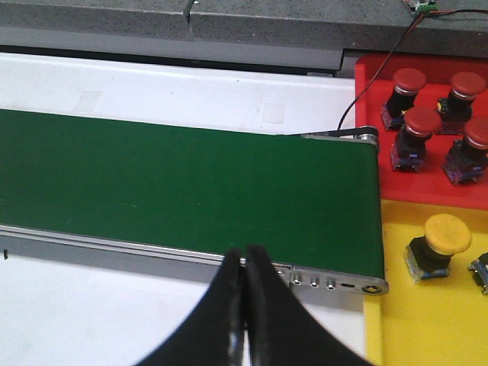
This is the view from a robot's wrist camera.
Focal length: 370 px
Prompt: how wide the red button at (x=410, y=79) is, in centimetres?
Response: 3.6 centimetres

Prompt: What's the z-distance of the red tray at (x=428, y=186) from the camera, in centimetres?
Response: 44.2 centimetres

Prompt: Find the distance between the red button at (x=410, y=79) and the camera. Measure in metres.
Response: 0.444 metres

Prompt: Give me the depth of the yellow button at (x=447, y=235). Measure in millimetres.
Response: 321 millimetres

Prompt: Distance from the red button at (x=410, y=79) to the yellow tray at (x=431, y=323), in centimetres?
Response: 26.7 centimetres

